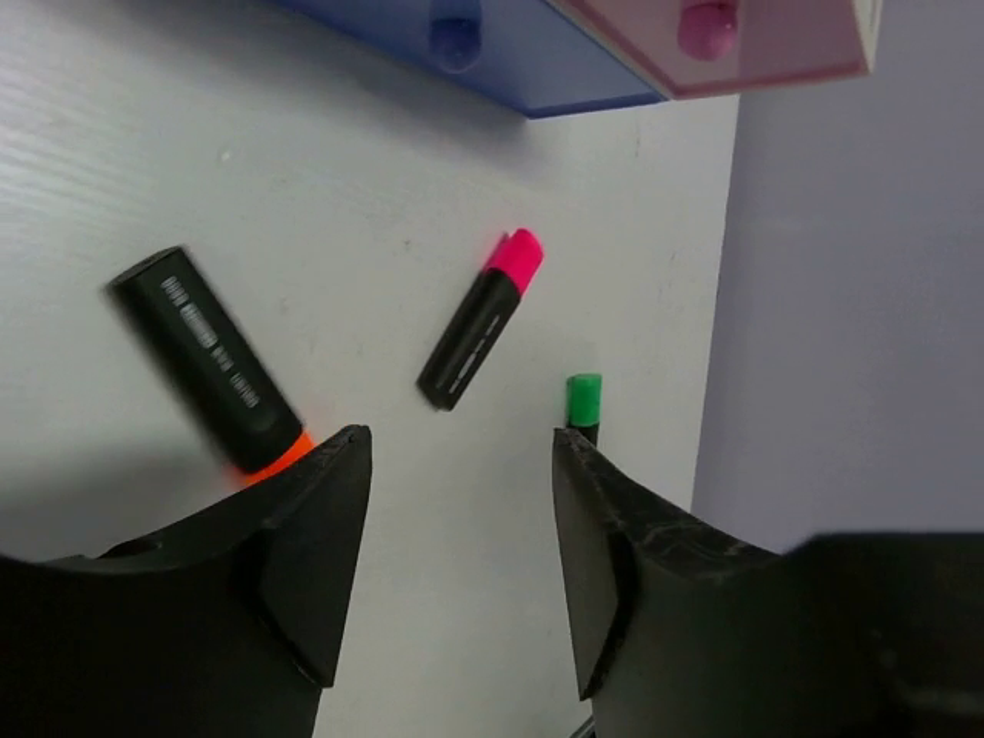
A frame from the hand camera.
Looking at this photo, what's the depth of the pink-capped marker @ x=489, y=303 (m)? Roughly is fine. 0.30 m
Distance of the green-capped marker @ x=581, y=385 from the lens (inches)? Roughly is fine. 16 in
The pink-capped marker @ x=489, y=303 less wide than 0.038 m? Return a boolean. True
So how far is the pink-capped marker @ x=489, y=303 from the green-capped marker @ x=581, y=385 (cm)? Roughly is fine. 13 cm
